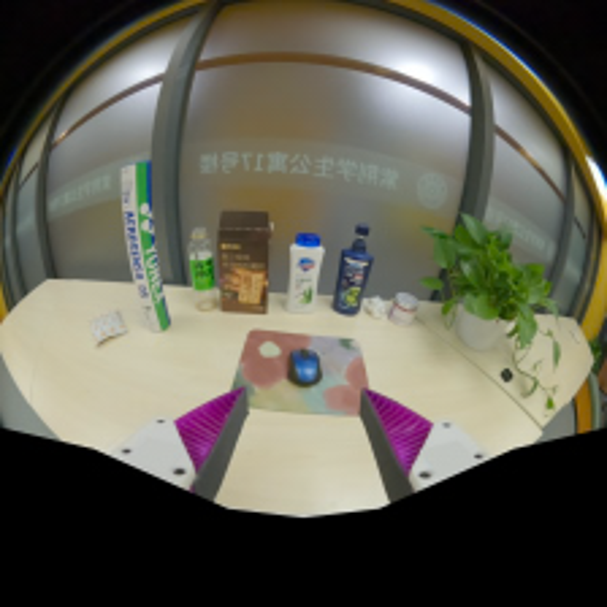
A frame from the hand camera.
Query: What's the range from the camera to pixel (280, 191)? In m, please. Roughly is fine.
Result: Looks like 0.63m.
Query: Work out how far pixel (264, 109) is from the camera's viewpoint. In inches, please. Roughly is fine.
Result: Maybe 19in.
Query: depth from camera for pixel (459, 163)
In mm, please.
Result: Approximately 555mm.
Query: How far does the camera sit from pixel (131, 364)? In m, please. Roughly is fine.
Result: I'd estimate 0.40m.
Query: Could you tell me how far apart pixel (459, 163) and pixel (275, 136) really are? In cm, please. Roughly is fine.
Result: About 60cm.
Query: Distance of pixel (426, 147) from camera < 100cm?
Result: Yes
